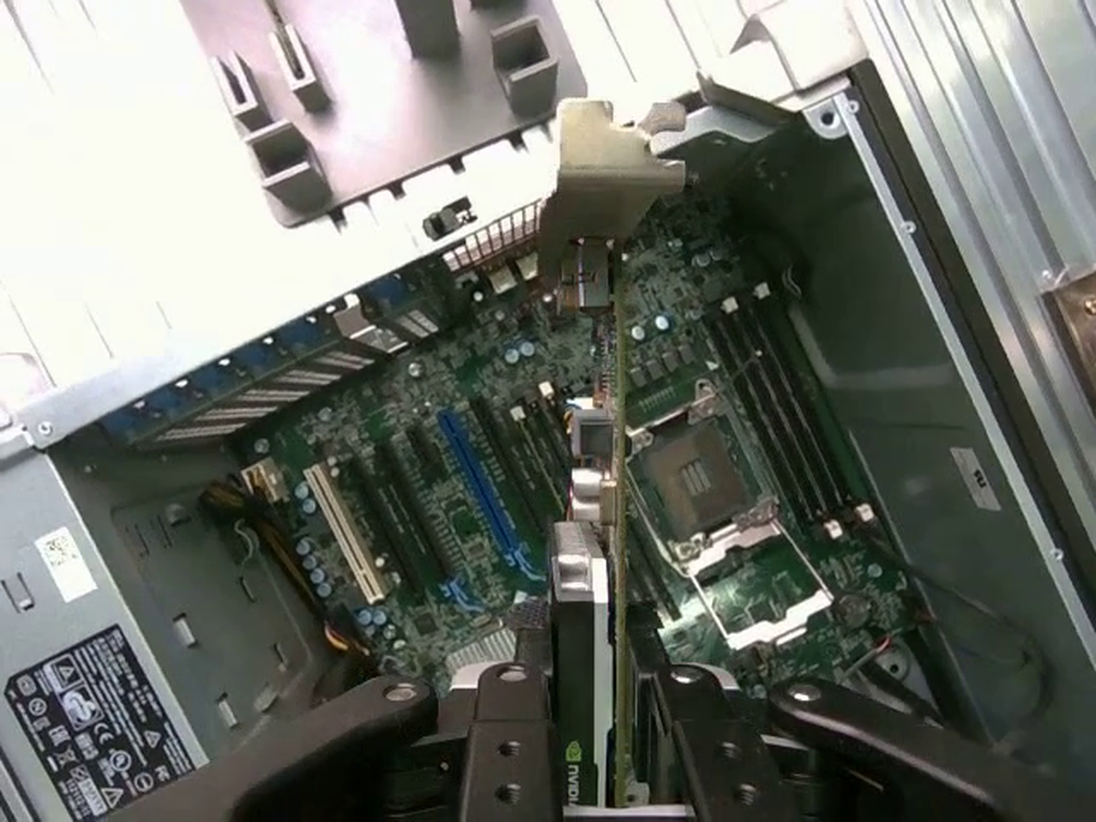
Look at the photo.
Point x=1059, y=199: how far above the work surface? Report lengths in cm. 0.0 centimetres
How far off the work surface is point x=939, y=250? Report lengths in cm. 17.2 centimetres
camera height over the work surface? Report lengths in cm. 42.0 centimetres
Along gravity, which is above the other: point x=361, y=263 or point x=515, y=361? Point x=361, y=263
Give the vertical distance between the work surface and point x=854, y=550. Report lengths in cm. 2.6 centimetres
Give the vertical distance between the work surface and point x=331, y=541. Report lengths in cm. 2.3 centimetres
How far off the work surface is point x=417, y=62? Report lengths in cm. 0.0 centimetres
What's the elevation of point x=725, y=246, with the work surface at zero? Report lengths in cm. 2.2 centimetres
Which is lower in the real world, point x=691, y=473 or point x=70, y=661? Point x=691, y=473
